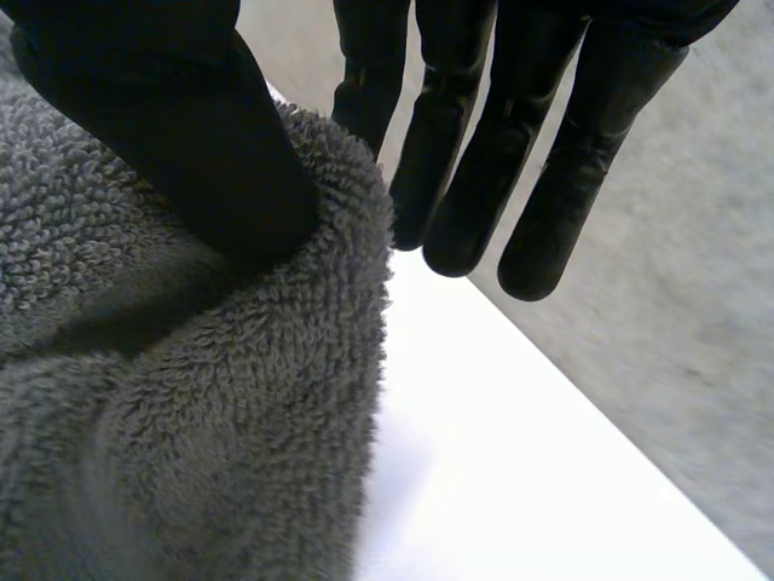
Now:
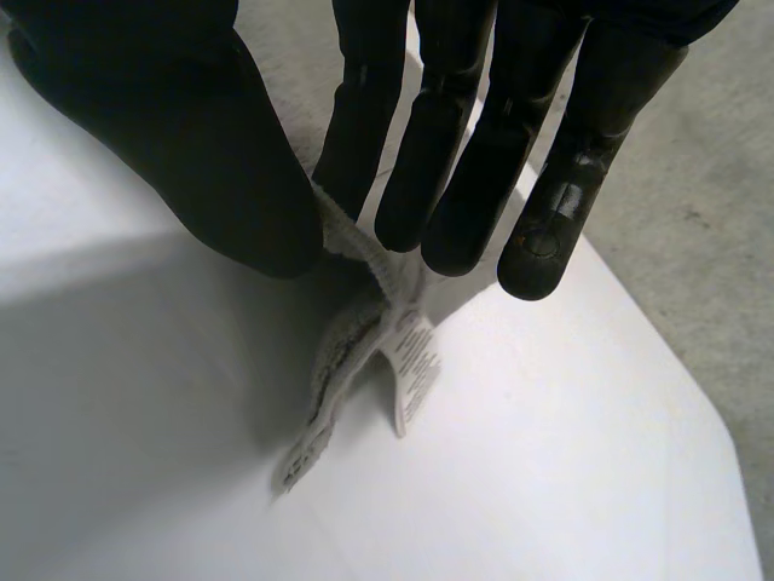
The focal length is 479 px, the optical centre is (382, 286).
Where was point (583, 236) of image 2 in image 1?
[586, 398]
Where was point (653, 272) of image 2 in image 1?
[667, 433]
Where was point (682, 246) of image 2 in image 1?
[690, 405]
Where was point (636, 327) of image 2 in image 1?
[654, 503]
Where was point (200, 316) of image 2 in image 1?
out of view
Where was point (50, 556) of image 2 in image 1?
out of view
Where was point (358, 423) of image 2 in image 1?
out of view
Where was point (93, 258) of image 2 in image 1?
out of view
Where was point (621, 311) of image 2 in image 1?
[632, 489]
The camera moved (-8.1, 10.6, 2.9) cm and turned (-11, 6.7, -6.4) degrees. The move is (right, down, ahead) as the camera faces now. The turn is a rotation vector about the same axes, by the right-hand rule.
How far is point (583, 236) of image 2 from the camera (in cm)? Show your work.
In image 1: (586, 398)
Lens distortion: small
With the camera's turn undone = (586, 398) rotated by (11, -6.7, 6.4) degrees = (510, 319)
Shift in y = 319 - 236 = 83 px
Pixels from centre = 319 - 286 = 33 px
Depth = (focal length * move down - pixels from centre * move ahead) / shift = (479 * 10.6 - 33 * 2.9) / 83 = (5077.4 - 95.7) / 83 = 4981.7 / 83 = 60.0 cm
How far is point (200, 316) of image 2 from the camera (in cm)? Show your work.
In image 1: out of view, so can't triangulate
Depth by eye ~ 15.4 cm
